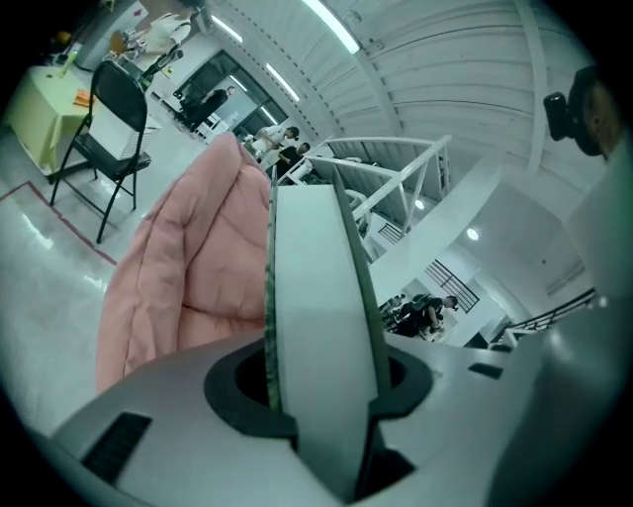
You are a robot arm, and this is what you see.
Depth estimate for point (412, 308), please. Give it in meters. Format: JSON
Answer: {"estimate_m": 2.19}
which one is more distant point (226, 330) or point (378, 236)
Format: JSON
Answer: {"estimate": "point (378, 236)"}
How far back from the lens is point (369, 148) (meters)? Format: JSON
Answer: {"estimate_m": 1.44}
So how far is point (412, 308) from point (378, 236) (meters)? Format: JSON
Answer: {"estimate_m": 5.83}
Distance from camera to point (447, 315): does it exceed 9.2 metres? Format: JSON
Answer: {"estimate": false}
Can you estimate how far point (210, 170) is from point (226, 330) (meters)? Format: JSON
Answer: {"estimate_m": 0.50}
